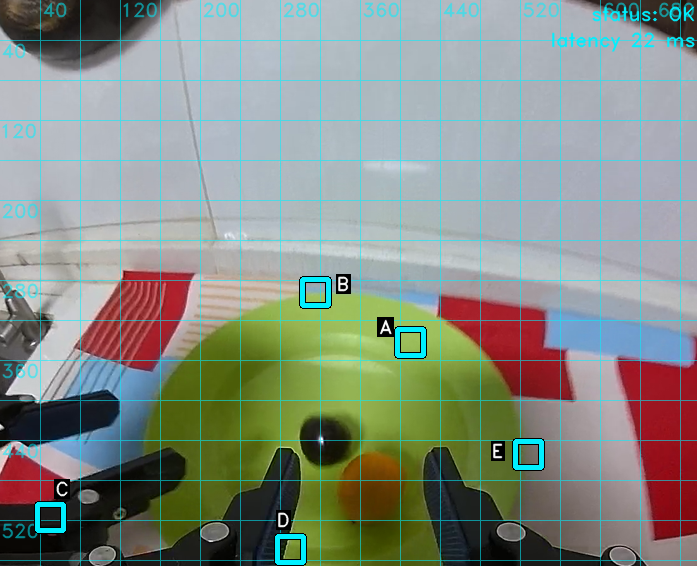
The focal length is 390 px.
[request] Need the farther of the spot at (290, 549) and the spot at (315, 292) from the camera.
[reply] spot at (315, 292)
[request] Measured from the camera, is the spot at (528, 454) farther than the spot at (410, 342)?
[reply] No
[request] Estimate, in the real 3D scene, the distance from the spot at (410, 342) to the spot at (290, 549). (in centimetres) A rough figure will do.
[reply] 15
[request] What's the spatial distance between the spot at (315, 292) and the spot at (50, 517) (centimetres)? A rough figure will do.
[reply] 24
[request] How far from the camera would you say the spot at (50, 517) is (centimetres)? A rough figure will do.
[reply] 7
